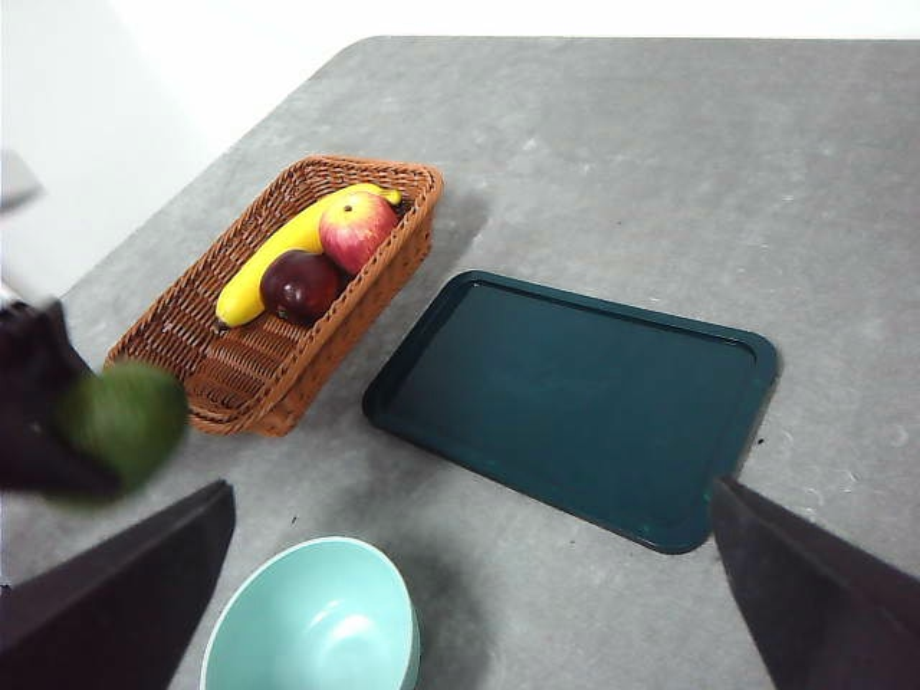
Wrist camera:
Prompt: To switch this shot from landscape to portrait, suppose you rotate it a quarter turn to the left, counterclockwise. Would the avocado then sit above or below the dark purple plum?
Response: below

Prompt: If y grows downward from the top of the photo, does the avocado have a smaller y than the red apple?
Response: no

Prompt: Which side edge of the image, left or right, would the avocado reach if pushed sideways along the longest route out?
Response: right

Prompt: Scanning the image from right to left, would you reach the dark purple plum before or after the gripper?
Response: after

